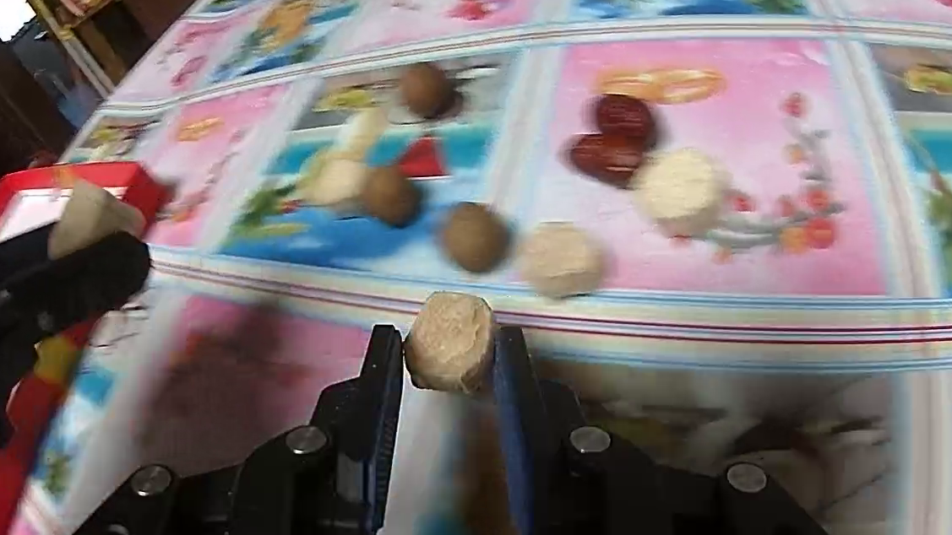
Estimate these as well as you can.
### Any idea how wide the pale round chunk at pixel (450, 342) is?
1.9 cm

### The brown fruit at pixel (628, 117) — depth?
16.4 cm

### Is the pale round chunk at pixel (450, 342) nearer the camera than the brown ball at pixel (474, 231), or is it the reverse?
the pale round chunk

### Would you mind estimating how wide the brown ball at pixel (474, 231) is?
2.2 cm

